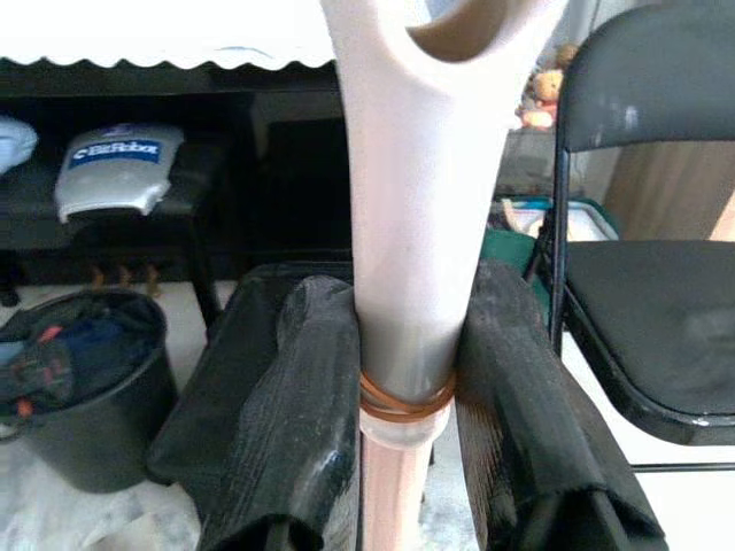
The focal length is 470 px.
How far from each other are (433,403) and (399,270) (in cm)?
3.4

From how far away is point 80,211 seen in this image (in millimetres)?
717

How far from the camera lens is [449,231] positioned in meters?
0.068

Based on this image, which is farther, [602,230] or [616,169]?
[616,169]

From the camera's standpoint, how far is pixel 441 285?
7.4 cm

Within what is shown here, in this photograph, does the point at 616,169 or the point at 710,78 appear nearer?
the point at 710,78

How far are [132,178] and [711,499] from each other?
1154 mm

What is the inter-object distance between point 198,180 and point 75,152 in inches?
8.26

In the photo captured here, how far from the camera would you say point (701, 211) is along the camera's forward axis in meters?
1.061

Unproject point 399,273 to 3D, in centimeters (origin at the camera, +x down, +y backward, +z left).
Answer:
(0.0, -7.3, -0.5)

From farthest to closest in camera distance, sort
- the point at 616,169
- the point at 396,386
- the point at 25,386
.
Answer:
1. the point at 616,169
2. the point at 25,386
3. the point at 396,386

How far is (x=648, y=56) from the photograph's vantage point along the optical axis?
0.627 m

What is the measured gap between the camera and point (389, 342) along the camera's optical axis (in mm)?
82

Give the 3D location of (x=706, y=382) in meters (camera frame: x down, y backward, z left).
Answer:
(0.124, -0.530, -0.385)

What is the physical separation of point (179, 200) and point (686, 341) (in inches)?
29.99

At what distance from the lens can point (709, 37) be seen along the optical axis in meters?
0.629

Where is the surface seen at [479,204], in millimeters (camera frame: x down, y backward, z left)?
(-10, -69, -16)

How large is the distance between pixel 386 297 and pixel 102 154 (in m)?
0.857

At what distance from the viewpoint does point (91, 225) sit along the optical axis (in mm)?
745

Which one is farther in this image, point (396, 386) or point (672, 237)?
point (672, 237)

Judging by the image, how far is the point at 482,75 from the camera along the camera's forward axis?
5.7cm

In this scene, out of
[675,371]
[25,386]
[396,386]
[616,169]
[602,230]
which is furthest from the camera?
[616,169]
